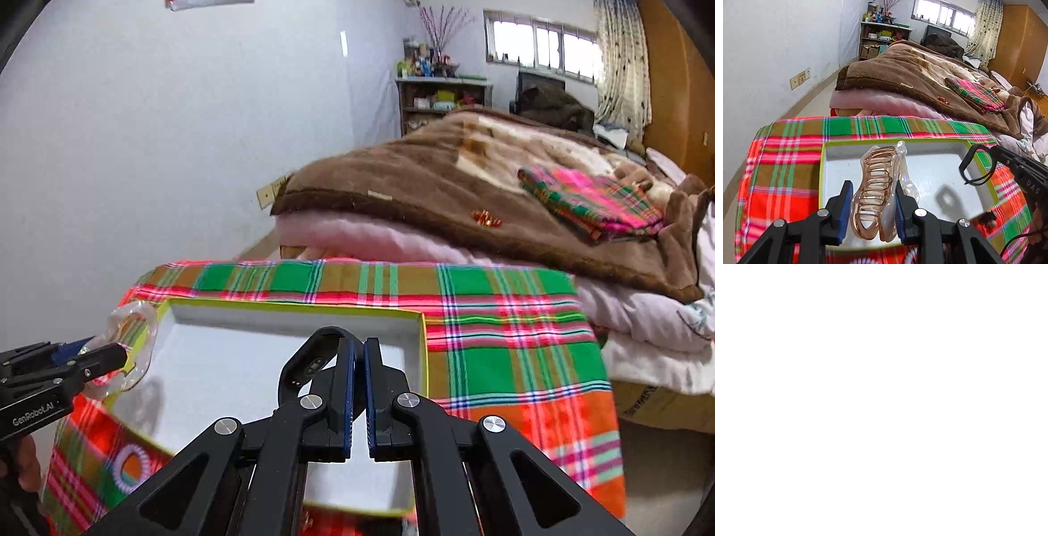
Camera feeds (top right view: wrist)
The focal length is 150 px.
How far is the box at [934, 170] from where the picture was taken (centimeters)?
24.4 cm.
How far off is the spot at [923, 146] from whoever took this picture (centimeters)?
26.3 cm.
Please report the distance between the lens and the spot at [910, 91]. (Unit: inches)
17.3 in.
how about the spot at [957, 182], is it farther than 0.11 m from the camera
Yes.
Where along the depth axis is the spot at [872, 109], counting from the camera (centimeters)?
44.2 cm.
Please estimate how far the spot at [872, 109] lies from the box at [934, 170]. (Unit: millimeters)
269 mm.
